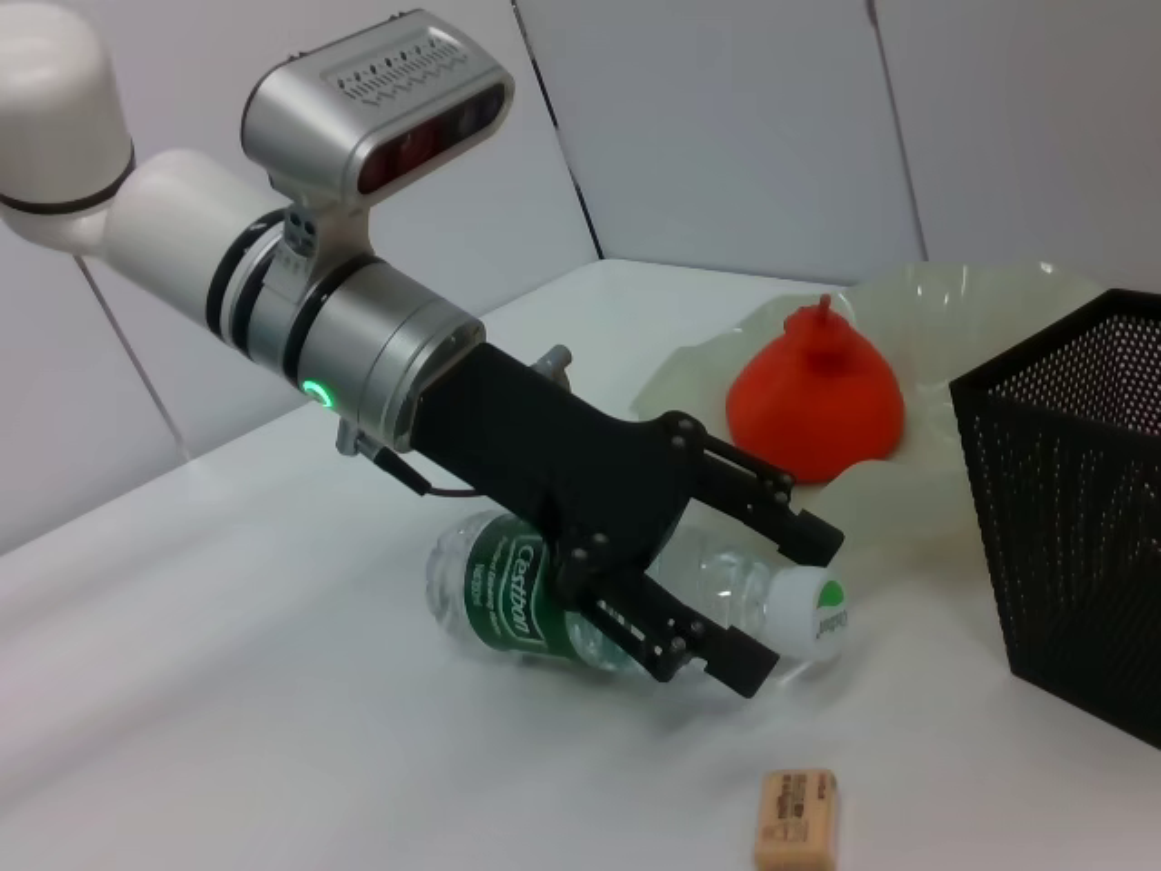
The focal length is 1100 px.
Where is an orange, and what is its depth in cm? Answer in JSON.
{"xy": [819, 387], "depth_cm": 50.6}
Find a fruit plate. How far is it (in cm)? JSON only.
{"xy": [989, 320], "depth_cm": 55.3}
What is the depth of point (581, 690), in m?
0.445
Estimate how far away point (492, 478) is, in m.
0.368
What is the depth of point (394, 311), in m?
0.365
